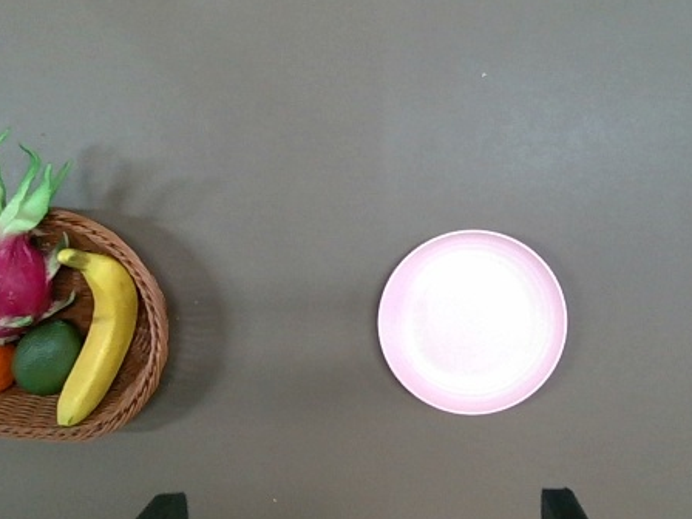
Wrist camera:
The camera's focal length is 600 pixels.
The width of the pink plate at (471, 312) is 194 mm.
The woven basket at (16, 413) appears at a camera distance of 642 mm.
